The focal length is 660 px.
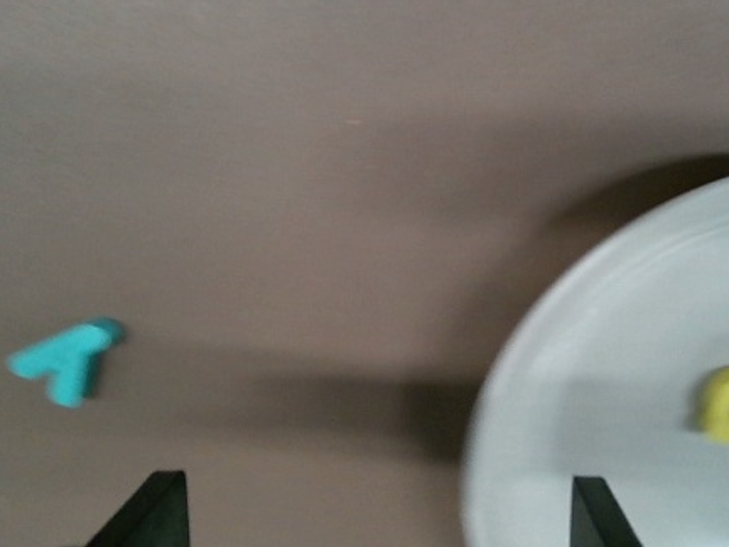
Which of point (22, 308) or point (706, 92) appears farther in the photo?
point (22, 308)

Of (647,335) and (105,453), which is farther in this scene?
(105,453)

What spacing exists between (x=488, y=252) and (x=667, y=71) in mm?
73

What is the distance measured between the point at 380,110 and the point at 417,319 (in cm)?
6.6

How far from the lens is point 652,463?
0.209 metres

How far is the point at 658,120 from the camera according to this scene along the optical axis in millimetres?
179

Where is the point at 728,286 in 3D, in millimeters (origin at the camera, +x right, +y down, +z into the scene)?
(109, 4, 186)

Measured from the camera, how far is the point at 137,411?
0.231 meters

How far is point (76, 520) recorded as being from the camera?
0.819ft

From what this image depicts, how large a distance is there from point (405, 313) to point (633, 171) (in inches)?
3.21

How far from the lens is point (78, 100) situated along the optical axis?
0.651 ft

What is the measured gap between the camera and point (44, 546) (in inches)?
10.04

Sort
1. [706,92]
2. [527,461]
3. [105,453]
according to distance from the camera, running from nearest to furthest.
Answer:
1. [706,92]
2. [527,461]
3. [105,453]

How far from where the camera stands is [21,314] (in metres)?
0.224

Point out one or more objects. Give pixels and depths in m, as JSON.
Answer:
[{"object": "beige plate", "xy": [559, 353], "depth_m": 0.194}]

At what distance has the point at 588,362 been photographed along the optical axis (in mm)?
198

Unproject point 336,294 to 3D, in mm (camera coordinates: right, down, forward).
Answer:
(-8, 6, 209)
